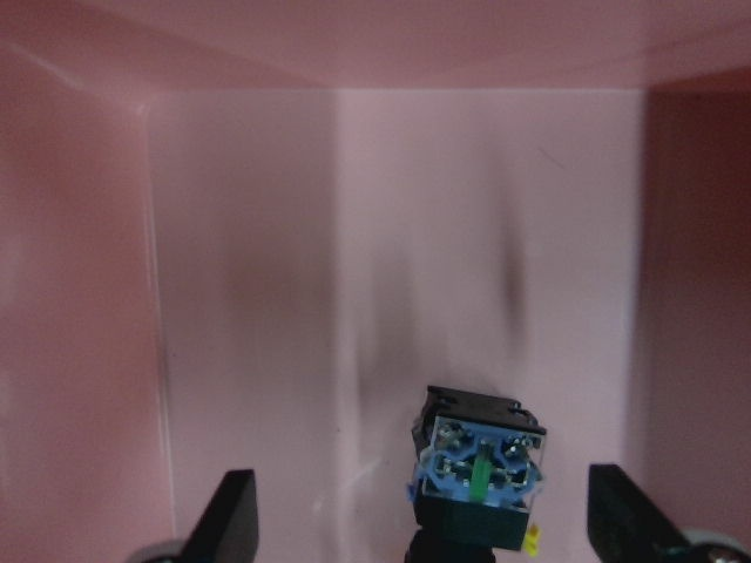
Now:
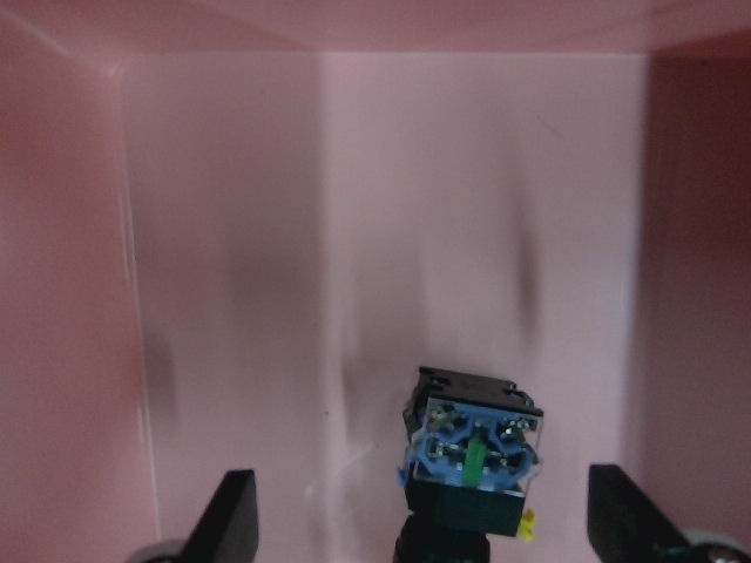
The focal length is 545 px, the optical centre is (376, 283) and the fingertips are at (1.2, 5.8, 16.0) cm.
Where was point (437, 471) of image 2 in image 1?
[444, 487]
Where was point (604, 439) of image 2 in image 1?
[607, 455]
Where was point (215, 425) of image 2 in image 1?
[229, 433]
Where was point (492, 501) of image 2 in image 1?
[497, 516]
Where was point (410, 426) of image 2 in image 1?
[418, 443]
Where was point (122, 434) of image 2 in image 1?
[140, 435]
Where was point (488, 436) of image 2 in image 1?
[494, 454]
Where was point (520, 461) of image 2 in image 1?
[524, 478]
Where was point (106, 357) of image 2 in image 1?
[128, 363]
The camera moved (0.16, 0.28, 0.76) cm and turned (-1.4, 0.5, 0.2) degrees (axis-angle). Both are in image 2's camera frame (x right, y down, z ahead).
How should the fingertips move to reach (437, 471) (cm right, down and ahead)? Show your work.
Same point in image 1: (444, 487)
Lens distortion: small
Without the rotation = (444, 487) rotated by (1.4, -0.5, -0.2) degrees = (439, 472)
Disparity in x = 439 - 437 = 2 px, too small to triangulate
Depth by eye ≈ 15.1 cm
Right of the camera = (x - centre x) × depth / focal length = (437 - 376) × 15.1 / 545 = 1.7 cm
Down from the camera = (y - centre y) × depth / focal length = (471 - 283) × 15.1 / 545 = 5.2 cm
From the fingertips = (right, down, depth) - fingertips = (1.7, 5.2, 15.1) - (1.2, 5.8, 16.0) = (0.5, -0.6, -0.9) cm
If I closed now, would that point be between the fingertips? yes
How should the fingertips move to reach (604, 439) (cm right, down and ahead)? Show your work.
Same point in image 1: (607, 455)
Lens distortion: small
Without the rotation = (607, 455) rotated by (1.4, -0.5, -0.2) degrees = (600, 439)
Disparity in x = 600 - 604 = -4 px, too small to triangulate
Depth by eye ≈ 18.2 cm
Right of the camera = (x - centre x) × depth / focal length = (604 - 376) × 18.2 / 545 = 7.6 cm
Down from the camera = (y - centre y) × depth / focal length = (439 - 283) × 18.2 / 545 = 5.2 cm
From the fingertips = (right, down, depth) - fingertips = (7.6, 5.2, 18.2) - (1.2, 5.8, 16.0) = (6.4, -0.6, 2.2) cm
If I closed now, would that point be between the fingertips? no
